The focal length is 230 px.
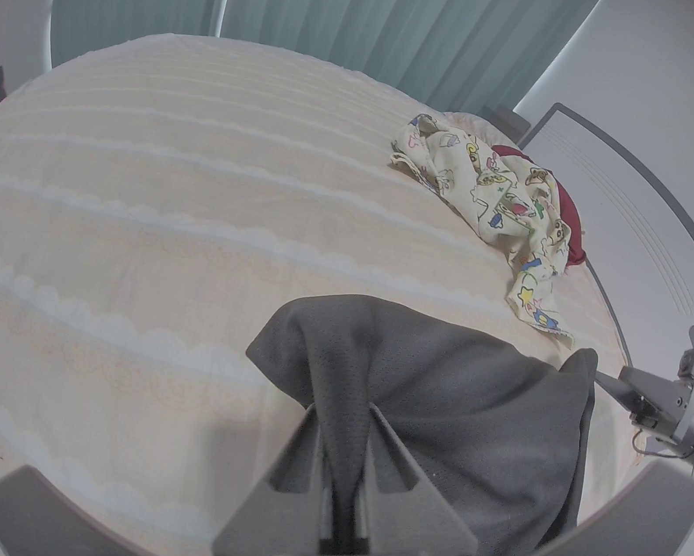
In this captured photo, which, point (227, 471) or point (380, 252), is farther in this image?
point (380, 252)

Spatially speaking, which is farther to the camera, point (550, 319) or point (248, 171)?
point (550, 319)

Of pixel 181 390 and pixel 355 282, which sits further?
pixel 355 282

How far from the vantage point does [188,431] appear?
0.07 metres

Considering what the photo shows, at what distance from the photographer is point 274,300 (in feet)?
0.41

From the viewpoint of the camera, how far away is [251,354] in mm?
103

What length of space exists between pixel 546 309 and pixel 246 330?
33.7cm

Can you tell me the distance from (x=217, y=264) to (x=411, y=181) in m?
0.25

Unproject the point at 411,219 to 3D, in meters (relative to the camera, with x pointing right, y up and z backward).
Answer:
(0.065, 0.060, -0.225)

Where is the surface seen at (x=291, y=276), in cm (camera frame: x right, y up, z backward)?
(-3.4, 0.1, -13.7)

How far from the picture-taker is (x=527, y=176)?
29.4 cm

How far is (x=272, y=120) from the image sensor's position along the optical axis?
9.67 inches

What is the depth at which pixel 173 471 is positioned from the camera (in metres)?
0.06

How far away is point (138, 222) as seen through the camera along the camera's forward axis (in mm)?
114

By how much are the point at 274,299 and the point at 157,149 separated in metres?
0.18

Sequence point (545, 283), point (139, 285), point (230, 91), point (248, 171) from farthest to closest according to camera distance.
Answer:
point (230, 91)
point (545, 283)
point (248, 171)
point (139, 285)

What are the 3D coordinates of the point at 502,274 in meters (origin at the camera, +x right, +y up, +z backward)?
(0.190, 0.006, -0.246)

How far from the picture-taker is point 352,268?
160 mm

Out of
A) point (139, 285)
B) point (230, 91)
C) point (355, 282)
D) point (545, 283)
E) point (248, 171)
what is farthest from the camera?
point (230, 91)

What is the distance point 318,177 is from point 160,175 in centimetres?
13.7

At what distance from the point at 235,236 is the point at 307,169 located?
0.11 metres

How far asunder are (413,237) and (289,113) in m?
0.25

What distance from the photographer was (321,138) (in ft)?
0.84
